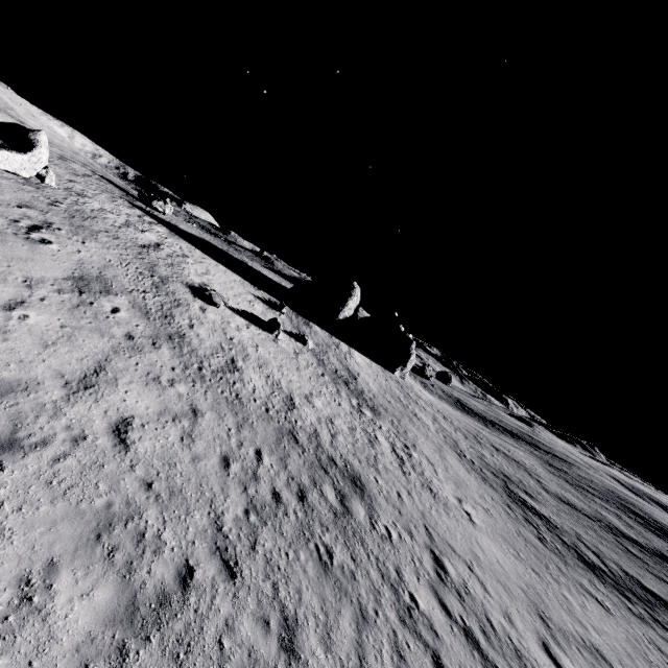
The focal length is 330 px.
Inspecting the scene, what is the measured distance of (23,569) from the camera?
545 cm

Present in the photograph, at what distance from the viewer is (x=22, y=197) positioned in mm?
16531

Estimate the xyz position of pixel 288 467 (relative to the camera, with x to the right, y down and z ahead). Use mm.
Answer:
(-1745, 5114, 12836)

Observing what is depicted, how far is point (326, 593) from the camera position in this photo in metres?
8.76

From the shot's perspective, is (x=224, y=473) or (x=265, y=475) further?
(x=265, y=475)

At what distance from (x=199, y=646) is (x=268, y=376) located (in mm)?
13638

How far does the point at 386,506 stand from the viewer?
48.8ft

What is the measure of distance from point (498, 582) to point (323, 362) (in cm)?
1898

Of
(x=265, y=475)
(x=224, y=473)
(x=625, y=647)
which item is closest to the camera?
(x=224, y=473)

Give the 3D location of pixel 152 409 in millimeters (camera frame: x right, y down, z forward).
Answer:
(-5782, 2416, 10664)

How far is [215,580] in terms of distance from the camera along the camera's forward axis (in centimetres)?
727

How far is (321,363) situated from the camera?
95.6ft

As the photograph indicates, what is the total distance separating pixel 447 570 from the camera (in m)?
13.2

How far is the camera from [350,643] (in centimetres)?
792

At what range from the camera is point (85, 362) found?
10.4 m

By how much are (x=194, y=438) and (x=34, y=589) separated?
5471 millimetres

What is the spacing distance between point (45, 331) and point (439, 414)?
132 ft

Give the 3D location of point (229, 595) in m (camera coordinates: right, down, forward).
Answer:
(-2.25, 5.61, 7.17)

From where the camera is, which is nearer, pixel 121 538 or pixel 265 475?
pixel 121 538

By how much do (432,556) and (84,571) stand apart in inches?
485

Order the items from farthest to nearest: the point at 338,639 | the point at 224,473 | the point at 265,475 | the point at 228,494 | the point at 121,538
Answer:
the point at 265,475, the point at 224,473, the point at 228,494, the point at 338,639, the point at 121,538

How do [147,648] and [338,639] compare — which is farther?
[338,639]

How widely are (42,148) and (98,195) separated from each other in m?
13.2
